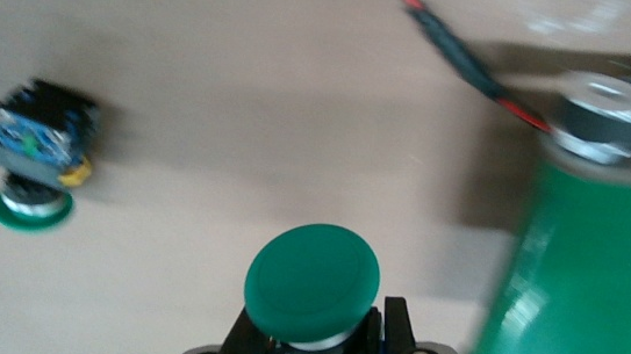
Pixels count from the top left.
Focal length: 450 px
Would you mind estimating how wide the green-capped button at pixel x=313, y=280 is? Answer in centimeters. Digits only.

3.7

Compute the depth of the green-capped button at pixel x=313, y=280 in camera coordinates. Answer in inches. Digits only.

4.9

